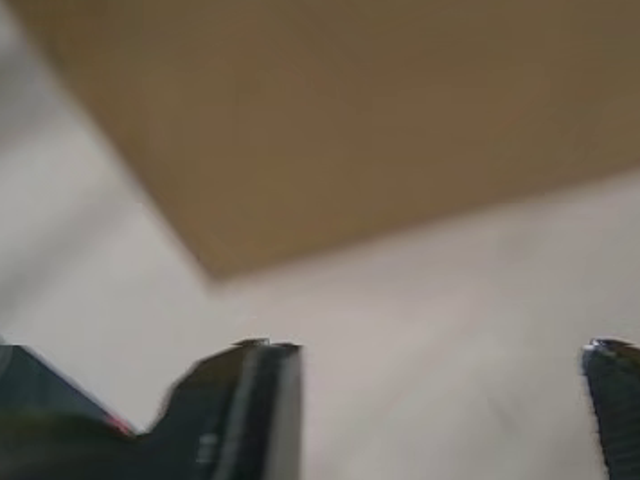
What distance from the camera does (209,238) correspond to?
25.3cm

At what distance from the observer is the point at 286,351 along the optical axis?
86mm

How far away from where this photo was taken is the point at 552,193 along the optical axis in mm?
248

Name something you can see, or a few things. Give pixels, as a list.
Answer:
- bag (408, 74)

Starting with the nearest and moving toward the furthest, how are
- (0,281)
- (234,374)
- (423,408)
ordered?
(234,374)
(423,408)
(0,281)

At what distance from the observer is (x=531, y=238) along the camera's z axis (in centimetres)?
24.1

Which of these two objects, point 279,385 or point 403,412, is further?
point 403,412

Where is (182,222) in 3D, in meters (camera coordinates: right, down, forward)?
(-0.046, -0.006, 0.245)

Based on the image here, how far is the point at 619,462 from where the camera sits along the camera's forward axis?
0.087 meters

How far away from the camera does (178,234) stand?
250 mm

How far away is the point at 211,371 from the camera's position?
3.18 inches

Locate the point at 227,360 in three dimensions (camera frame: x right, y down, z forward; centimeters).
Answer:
(-1.1, 1.4, 8.3)

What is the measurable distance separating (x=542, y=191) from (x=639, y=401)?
0.573 feet

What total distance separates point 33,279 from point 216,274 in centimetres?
8.3

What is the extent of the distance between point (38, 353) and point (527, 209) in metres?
0.191

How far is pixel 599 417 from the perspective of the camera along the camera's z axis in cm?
9.5

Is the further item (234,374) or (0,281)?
(0,281)
